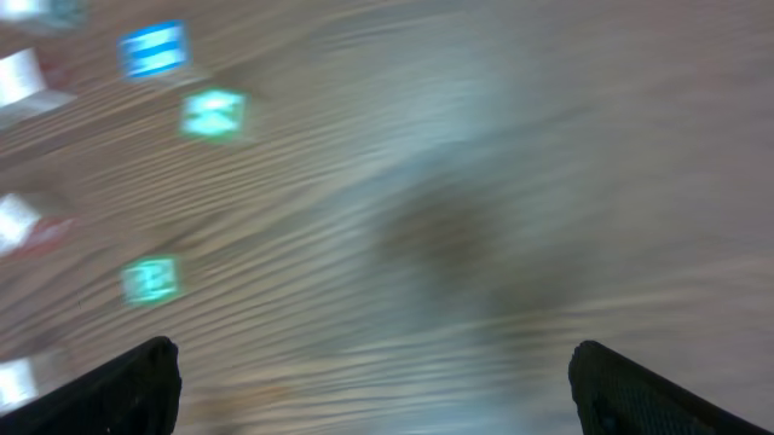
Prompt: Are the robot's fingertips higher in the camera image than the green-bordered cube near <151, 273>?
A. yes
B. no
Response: B. no

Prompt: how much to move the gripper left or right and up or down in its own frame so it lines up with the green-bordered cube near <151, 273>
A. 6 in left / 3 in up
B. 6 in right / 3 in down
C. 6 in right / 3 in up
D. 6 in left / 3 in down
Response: D. 6 in left / 3 in down

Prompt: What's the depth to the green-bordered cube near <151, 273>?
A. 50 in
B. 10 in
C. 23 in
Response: B. 10 in

